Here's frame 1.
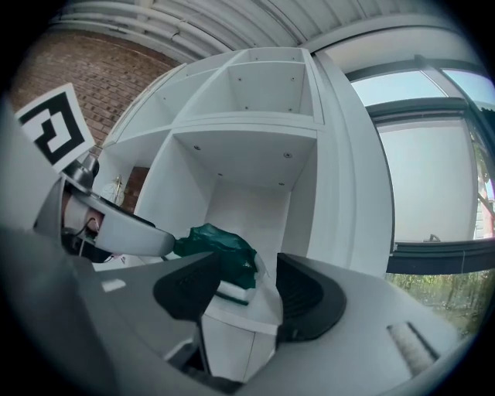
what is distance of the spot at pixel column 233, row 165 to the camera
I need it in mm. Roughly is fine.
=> 274 mm.
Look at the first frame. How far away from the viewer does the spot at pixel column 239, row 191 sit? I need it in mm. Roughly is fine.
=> 376 mm.
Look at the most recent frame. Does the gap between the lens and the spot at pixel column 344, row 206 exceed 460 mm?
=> No.
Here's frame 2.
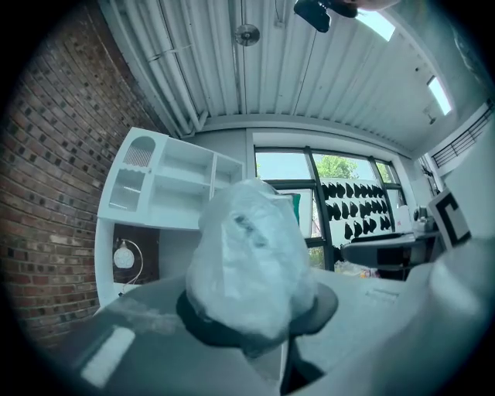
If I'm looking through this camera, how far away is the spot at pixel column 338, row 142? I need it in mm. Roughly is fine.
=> 1590 mm.
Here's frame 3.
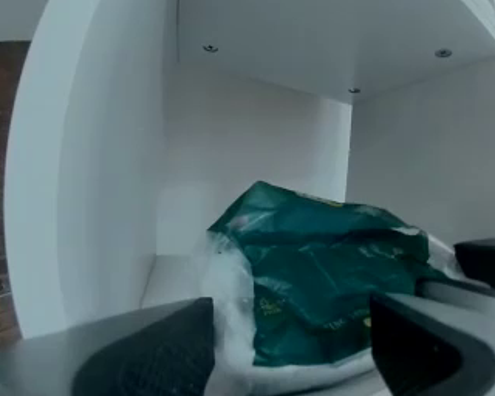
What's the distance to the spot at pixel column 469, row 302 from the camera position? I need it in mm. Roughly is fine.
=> 83 mm.
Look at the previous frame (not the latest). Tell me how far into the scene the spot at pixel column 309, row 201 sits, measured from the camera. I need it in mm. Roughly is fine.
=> 1691 mm.
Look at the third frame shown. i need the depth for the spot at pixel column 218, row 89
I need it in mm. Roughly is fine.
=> 278 mm.
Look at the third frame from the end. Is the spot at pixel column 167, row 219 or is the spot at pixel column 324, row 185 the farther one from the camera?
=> The spot at pixel column 167, row 219.
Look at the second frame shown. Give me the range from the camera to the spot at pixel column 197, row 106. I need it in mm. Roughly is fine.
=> 1324 mm.
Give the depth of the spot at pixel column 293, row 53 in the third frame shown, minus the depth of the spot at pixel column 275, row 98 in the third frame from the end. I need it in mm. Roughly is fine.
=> -159 mm.
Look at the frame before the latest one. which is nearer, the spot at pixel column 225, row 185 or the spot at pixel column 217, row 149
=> The spot at pixel column 225, row 185.
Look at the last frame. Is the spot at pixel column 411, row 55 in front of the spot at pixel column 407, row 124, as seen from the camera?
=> Yes.
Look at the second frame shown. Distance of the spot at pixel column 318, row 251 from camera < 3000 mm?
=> Yes.
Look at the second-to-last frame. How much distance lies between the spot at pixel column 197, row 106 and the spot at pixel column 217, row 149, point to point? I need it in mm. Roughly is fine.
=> 749 mm.
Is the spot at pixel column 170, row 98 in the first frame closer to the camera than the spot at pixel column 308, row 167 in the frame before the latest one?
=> Yes.
